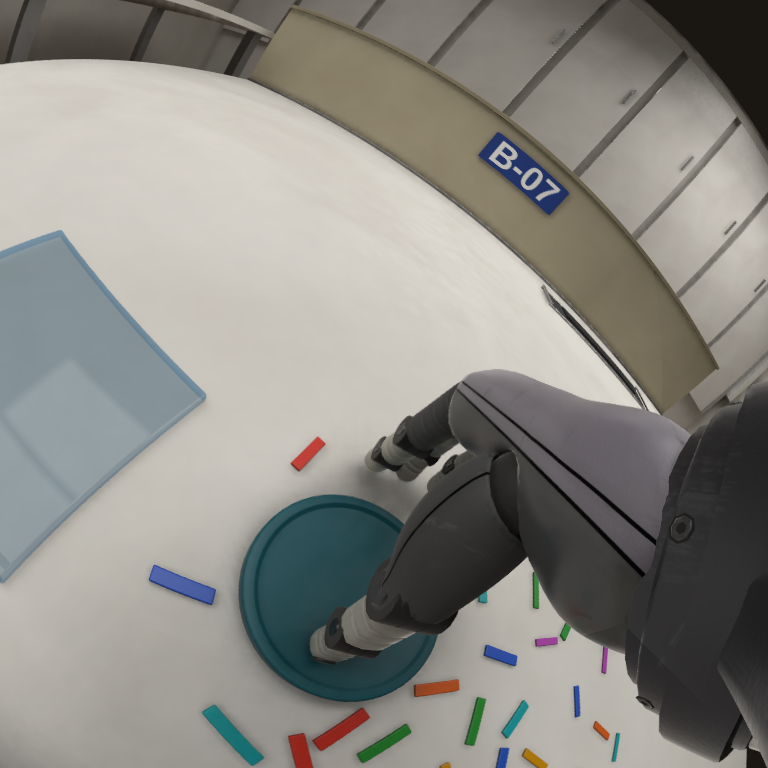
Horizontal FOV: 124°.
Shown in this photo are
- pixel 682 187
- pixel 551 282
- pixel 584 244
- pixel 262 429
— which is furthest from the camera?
pixel 682 187

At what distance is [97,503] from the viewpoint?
0.11m

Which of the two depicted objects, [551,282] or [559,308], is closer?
[559,308]

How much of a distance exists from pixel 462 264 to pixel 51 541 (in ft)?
2.28

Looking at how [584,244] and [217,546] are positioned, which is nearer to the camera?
[217,546]

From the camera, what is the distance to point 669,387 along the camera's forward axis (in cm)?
137.0

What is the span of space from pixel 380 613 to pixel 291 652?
0.07 metres

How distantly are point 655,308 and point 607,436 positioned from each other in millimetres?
1668

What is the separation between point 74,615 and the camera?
2.95 inches

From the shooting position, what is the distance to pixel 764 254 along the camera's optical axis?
4.665 ft

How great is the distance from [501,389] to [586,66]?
260.0 cm

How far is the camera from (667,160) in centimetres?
144.5

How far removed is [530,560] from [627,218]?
2.58 metres

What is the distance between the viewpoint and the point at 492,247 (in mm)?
1039

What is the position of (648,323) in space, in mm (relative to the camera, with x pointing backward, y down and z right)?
(-1257, -269, 1178)

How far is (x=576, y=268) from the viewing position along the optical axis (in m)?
1.25

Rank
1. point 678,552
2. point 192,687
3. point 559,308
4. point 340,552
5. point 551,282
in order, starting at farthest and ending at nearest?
point 551,282
point 559,308
point 340,552
point 192,687
point 678,552

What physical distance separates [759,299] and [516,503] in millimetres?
3401

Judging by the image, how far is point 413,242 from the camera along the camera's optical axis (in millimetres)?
557

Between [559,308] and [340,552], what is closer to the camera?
[340,552]

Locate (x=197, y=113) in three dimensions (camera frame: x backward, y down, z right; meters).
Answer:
(-0.461, -0.505, -0.348)

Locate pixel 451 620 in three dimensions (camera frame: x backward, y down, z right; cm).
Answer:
(-8.4, 6.7, 1.9)

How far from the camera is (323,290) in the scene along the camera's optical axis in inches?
12.02
